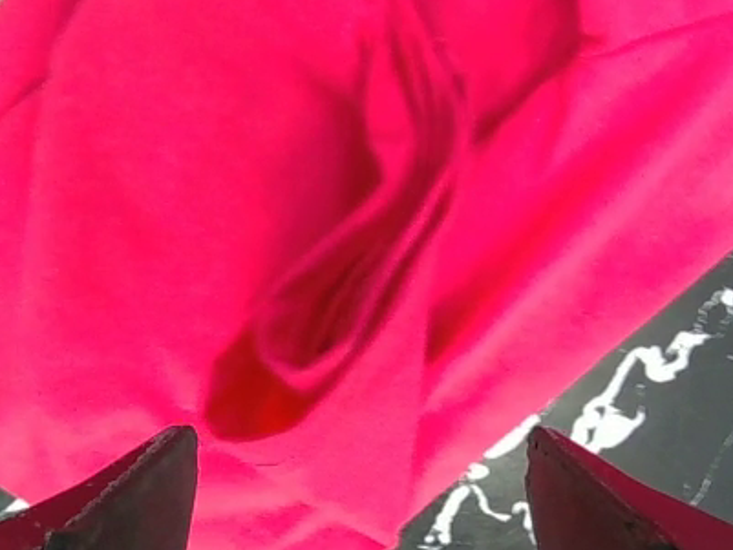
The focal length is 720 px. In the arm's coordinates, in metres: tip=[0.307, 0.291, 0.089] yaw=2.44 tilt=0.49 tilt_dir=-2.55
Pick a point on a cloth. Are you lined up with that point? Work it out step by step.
Cloth: at (311, 185)
Where the gripper would land: (337, 373)
Offset right in the image ~ -0.004 m
Offset up in the image ~ 0.045 m
Image right, in the arm's axes = (cos(yaw), sin(yaw)) = (cos(2.44), sin(2.44)) = (-0.764, 0.645)
Image up, in the arm's axes = (-sin(yaw), cos(yaw)) = (-0.645, -0.764)
Move = offset right * image right + offset up * image up = -0.004 * (-0.764, 0.645) + 0.045 * (-0.645, -0.764) = (-0.026, -0.037) m
New position = tip + move = (0.307, 0.291) + (-0.026, -0.037) = (0.281, 0.254) m
Length of the move = sqrt((-0.026)**2 + (-0.037)**2) = 0.045 m
Lined up (within 0.02 m)? 0.045 >= 0.02, so no
